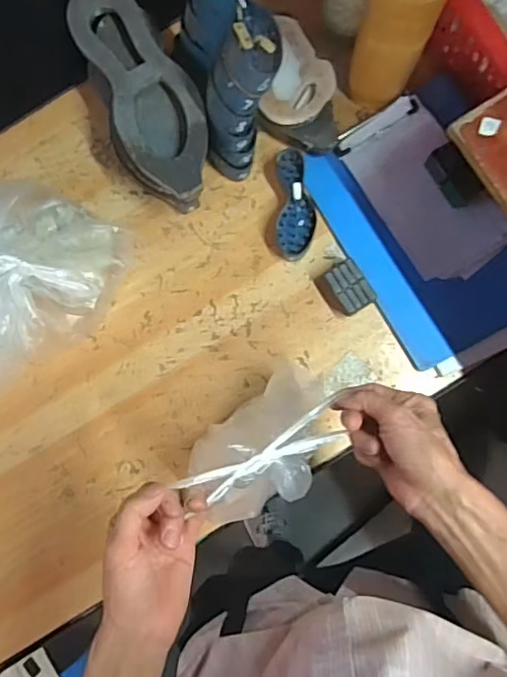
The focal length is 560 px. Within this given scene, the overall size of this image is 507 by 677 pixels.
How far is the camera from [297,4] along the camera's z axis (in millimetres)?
773

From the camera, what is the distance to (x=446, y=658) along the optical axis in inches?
15.89

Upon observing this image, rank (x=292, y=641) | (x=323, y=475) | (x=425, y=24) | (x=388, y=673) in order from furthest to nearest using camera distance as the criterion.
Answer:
(x=323, y=475), (x=425, y=24), (x=292, y=641), (x=388, y=673)

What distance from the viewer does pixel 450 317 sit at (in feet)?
2.409

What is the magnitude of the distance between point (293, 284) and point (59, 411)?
0.347 meters

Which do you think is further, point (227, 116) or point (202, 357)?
point (202, 357)

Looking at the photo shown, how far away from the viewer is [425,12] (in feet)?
1.938

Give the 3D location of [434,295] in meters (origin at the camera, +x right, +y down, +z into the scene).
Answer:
(0.226, -0.054, 0.732)

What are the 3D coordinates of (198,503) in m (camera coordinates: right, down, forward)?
(-0.045, 0.132, 0.449)

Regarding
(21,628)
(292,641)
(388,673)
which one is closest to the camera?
(388,673)

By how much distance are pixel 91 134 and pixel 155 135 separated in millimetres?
131

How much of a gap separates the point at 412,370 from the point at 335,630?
0.402 metres

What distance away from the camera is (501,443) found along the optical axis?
147.4cm

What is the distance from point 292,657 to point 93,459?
16.02 inches

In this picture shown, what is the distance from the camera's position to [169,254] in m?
0.742

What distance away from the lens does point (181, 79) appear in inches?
26.35

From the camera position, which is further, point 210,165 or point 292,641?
point 210,165

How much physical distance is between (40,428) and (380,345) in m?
0.450

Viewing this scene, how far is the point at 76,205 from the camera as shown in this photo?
28.91 inches

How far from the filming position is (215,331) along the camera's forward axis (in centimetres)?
73.0

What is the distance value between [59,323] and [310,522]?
1071 millimetres

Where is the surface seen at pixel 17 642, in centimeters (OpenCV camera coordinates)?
(-30.0, 38.5, 68.5)

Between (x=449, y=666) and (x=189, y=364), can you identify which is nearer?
(x=449, y=666)
